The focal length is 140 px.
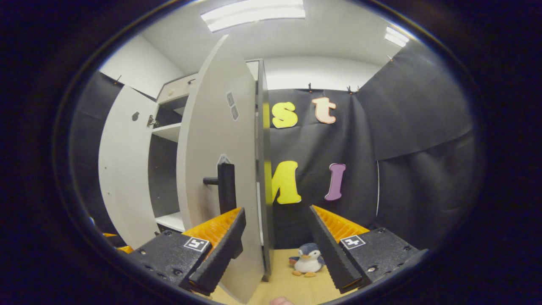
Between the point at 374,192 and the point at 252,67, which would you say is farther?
the point at 374,192

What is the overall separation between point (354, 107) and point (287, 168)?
0.763 meters

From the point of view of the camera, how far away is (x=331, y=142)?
0.830 meters

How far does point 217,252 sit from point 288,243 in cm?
98.7

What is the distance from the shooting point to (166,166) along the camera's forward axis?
530 mm

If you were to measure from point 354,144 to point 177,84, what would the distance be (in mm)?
1117

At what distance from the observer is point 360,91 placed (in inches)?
32.74

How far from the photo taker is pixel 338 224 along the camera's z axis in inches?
3.73

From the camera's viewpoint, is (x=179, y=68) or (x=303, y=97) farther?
(x=179, y=68)

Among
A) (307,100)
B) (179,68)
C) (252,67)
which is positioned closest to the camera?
(252,67)

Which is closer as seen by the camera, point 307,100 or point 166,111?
point 166,111

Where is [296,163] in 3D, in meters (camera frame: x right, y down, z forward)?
(0.151, 0.052, 0.818)

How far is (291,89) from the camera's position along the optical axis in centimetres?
96.9

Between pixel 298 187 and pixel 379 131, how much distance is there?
0.714 m

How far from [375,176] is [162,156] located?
1291 mm

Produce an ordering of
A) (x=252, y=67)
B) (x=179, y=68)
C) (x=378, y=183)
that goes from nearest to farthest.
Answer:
(x=252, y=67) → (x=378, y=183) → (x=179, y=68)

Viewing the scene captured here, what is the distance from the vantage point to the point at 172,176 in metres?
0.567

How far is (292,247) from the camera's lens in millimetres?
782

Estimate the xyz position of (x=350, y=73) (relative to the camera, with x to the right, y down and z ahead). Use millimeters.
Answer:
(881, -1049, 1047)

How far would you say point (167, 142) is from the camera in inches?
21.02

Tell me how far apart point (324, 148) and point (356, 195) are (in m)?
0.437

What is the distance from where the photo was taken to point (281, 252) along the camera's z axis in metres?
0.727

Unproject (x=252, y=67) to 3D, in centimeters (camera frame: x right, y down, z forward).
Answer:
(-7.5, -38.5, 41.7)
